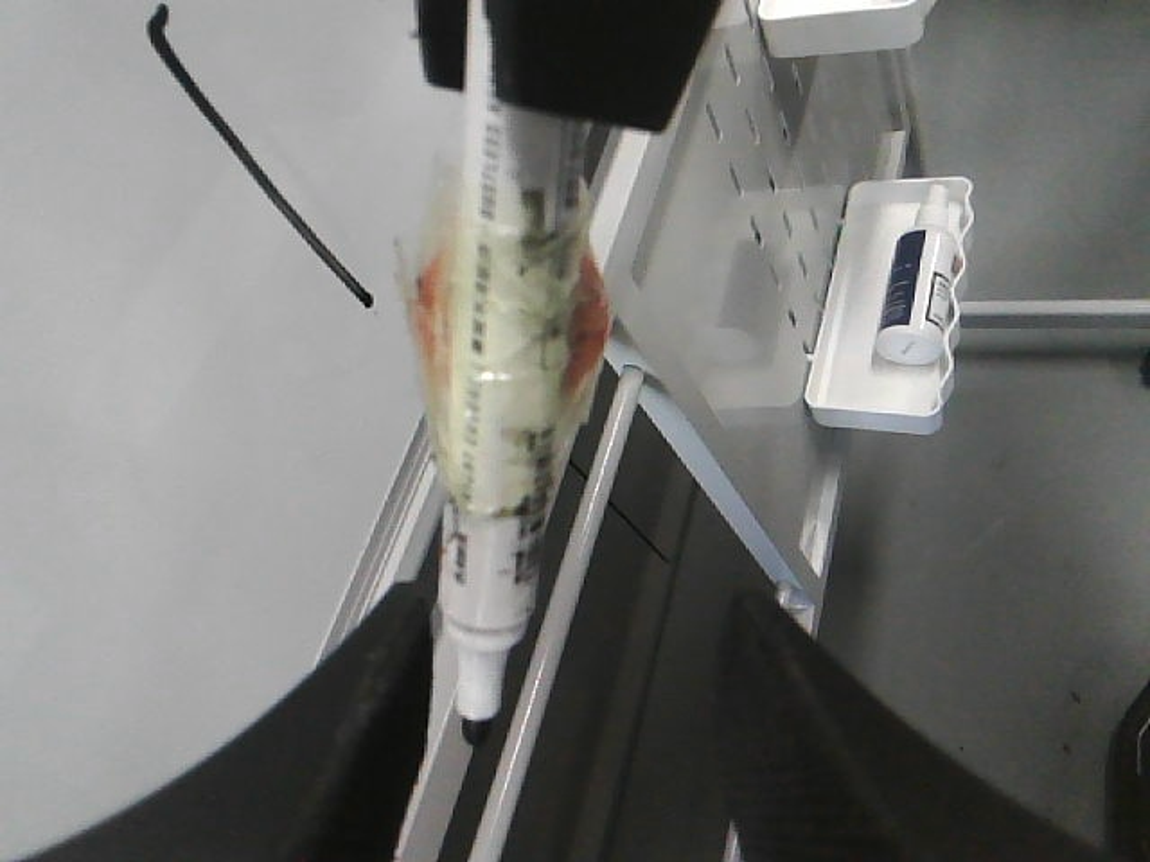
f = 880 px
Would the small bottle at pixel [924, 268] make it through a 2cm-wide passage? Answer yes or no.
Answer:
No.
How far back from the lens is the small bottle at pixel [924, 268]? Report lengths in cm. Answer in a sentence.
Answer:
From where the picture was taken, the small bottle at pixel [924, 268] is about 58.3cm away.
